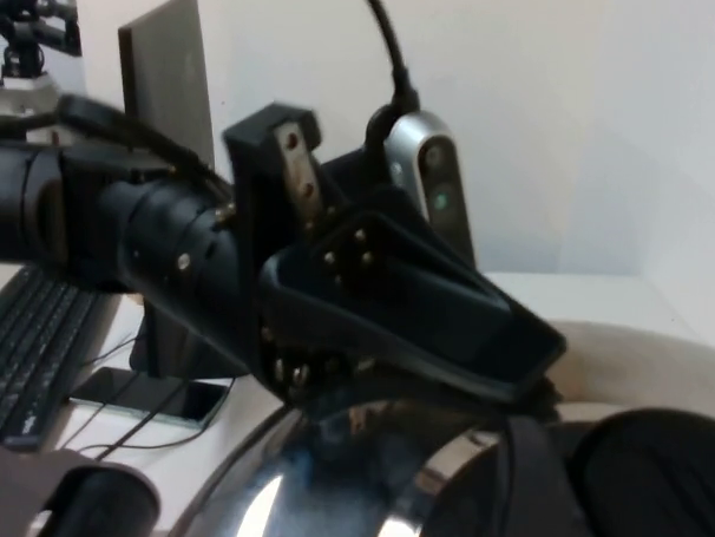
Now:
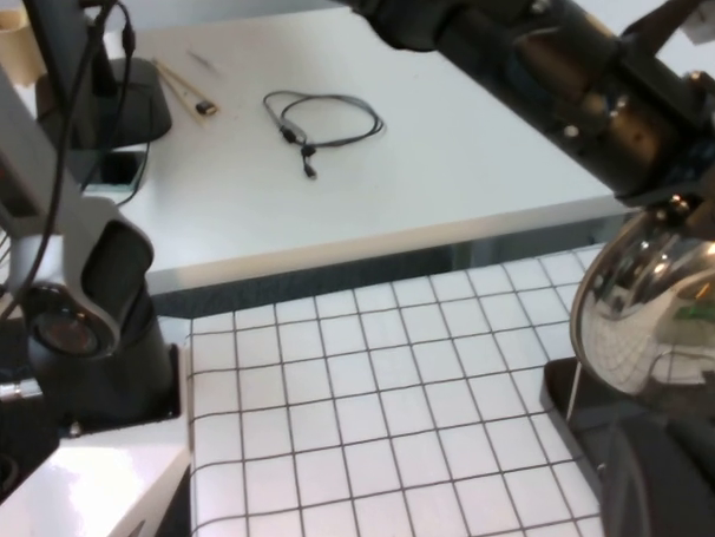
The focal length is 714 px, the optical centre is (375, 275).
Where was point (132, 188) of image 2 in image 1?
[202, 425]
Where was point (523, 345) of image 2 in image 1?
out of view
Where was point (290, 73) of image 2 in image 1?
hidden
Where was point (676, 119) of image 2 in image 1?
moved
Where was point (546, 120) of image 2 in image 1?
moved
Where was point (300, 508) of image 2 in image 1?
out of view
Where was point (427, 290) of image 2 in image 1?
out of view
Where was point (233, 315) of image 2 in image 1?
out of view
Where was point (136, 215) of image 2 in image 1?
[196, 457]
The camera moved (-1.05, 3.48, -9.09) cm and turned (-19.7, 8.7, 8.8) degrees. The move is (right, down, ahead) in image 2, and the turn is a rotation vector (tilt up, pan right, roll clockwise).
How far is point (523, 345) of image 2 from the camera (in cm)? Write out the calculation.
Match in image 1: out of view, so can't triangulate
Depth by eye ≈ 65.5 cm
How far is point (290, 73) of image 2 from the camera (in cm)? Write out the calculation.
Match in image 1: hidden, so can't triangulate
Depth by eye ≈ 101.4 cm
